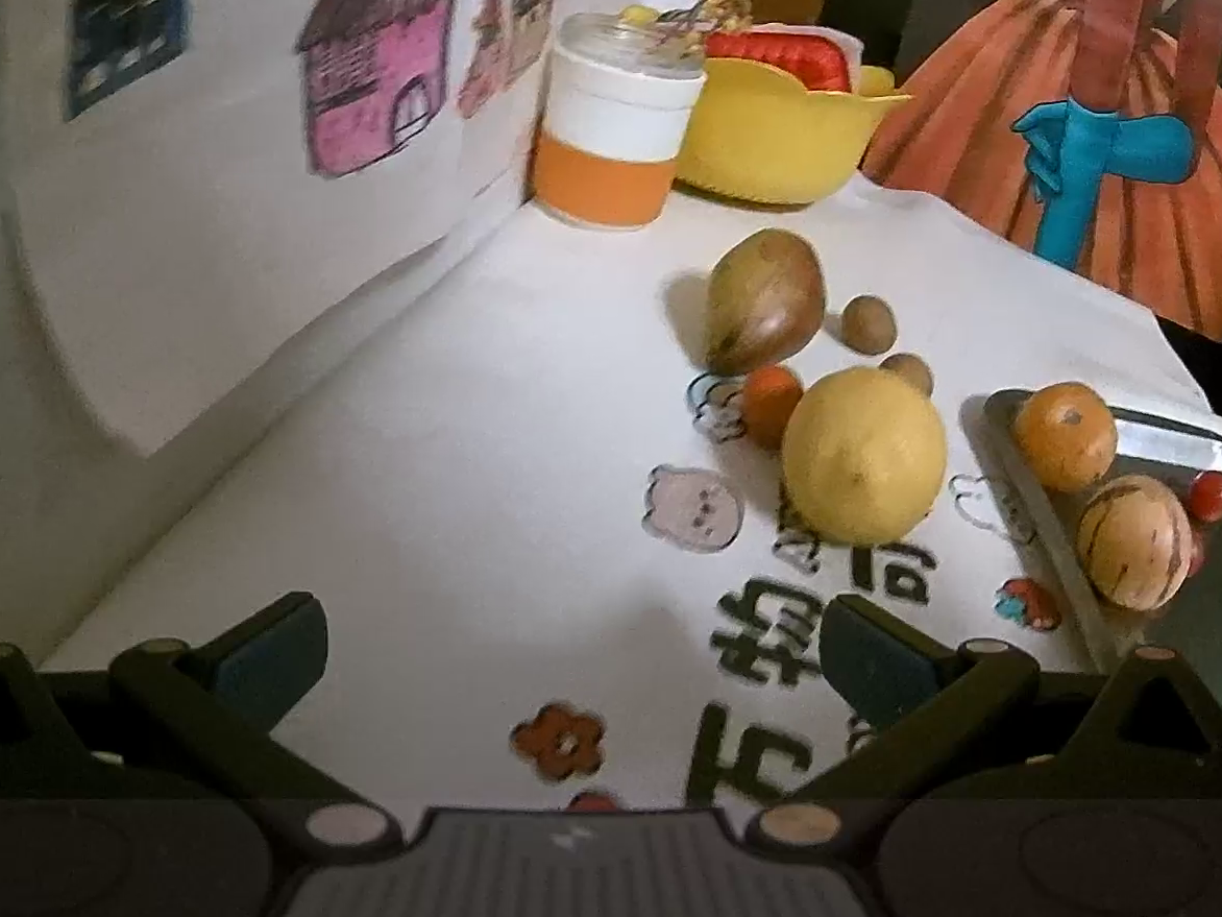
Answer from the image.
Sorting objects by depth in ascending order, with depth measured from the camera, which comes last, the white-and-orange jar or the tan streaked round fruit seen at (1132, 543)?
the white-and-orange jar
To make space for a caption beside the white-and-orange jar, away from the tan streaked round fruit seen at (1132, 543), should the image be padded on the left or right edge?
left
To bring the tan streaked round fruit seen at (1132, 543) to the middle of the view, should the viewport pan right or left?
right
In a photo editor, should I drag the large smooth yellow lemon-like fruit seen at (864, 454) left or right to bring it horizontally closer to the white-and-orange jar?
left
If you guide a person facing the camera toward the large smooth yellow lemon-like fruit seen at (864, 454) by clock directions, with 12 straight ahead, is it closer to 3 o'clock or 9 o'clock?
9 o'clock
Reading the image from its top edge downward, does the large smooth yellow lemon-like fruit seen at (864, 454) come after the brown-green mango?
yes
